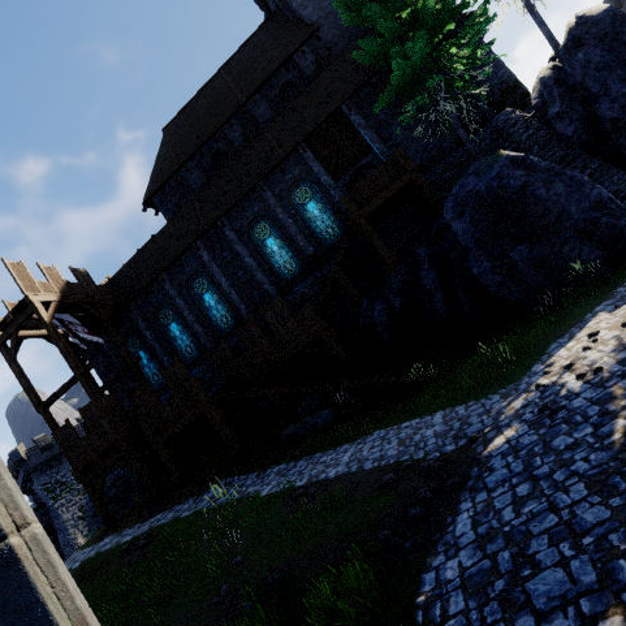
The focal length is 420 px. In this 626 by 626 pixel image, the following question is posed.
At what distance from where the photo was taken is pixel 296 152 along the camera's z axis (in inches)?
922

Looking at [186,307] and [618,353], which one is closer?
[618,353]

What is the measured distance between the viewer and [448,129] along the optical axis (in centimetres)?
2151

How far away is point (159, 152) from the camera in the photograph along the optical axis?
3085 centimetres

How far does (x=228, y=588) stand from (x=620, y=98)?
22.0m

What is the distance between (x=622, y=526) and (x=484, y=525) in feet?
6.06

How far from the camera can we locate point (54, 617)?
1959mm

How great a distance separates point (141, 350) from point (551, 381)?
76.4 ft

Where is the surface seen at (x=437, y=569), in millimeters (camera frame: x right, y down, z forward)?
(1622, 3353, 5283)

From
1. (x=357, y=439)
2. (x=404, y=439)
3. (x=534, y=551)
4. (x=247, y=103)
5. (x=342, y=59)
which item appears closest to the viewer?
(x=534, y=551)

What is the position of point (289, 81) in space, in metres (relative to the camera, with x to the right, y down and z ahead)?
(-1.51, -14.22, 26.72)

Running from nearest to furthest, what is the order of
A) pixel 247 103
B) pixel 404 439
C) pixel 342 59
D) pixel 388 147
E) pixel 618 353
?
pixel 618 353 → pixel 404 439 → pixel 388 147 → pixel 342 59 → pixel 247 103

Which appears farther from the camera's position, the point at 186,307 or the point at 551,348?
the point at 186,307

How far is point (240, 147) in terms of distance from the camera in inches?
1073

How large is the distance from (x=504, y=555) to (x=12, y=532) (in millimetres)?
4925

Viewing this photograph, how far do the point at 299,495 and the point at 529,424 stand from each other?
231 inches

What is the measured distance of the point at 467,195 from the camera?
16956 millimetres

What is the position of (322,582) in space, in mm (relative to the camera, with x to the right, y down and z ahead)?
(140, 4358, 6456)

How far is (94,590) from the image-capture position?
42.6 ft

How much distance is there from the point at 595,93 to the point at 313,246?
13574 mm

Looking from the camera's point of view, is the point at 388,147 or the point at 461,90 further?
the point at 388,147

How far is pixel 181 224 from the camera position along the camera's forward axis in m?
26.0

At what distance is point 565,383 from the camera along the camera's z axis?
8471mm
